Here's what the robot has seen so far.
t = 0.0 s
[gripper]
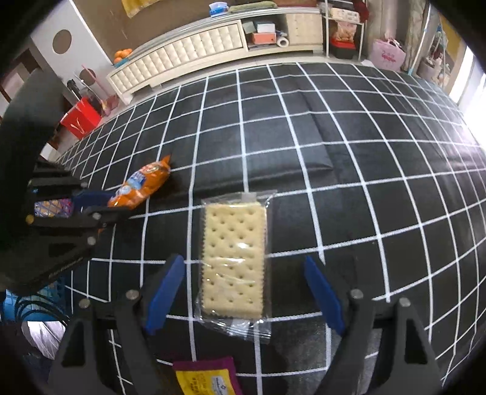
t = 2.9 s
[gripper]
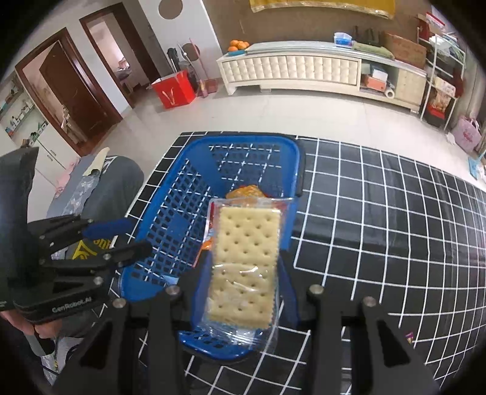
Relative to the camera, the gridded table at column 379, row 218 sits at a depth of 10 in.
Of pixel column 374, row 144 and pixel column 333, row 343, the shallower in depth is pixel column 333, row 343.
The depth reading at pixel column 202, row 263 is 4 in.
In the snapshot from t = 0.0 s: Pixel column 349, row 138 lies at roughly 6 in from the camera.
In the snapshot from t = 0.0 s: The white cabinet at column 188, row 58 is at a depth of 38 in.
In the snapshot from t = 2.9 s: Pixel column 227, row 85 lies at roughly 53 in from the camera.
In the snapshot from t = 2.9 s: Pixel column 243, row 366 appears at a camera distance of 7 in.
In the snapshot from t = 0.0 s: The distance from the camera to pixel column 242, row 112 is 8 in.
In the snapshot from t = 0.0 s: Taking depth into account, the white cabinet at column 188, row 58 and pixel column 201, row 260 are 55 in apart.
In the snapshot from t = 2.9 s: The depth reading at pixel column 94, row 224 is 5 in.
